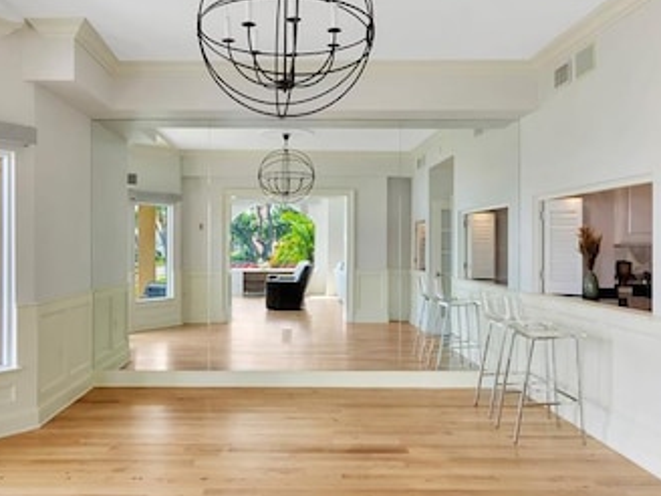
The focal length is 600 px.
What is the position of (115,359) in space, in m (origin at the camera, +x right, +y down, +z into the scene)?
(-2.13, 1.10, 5.81)

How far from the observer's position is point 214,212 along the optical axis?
6294mm

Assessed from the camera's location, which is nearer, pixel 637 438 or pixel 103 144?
pixel 637 438

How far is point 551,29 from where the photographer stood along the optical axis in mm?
4618

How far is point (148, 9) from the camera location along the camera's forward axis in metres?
3.99

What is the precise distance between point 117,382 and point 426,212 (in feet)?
11.8

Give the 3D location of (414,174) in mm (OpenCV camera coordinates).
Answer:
(875, -795, 6560)

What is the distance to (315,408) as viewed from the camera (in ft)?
16.8

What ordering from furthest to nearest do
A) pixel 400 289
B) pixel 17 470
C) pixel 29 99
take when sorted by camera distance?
pixel 400 289, pixel 29 99, pixel 17 470

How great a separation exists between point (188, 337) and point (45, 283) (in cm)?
201

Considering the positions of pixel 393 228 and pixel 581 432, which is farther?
pixel 393 228

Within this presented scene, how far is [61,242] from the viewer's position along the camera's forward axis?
15.6ft

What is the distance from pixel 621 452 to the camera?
420 cm

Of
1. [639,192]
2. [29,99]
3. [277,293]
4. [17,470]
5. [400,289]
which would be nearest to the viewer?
[17,470]

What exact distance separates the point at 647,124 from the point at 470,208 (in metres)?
2.70

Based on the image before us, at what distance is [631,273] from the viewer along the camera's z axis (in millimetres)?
5557

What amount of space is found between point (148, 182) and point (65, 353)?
6.71ft

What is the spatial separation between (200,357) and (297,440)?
6.75ft

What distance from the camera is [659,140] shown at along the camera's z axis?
3843 mm

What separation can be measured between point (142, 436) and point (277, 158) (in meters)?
3.41

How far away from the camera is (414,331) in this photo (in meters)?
6.42

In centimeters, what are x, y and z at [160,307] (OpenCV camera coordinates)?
(-184, 64, 636)

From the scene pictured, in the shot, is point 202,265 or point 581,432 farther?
point 202,265
